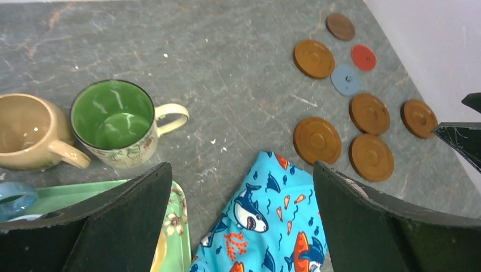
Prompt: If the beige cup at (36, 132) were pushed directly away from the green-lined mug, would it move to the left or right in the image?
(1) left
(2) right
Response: 1

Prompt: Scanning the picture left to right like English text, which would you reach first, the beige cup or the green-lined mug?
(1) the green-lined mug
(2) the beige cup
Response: 2

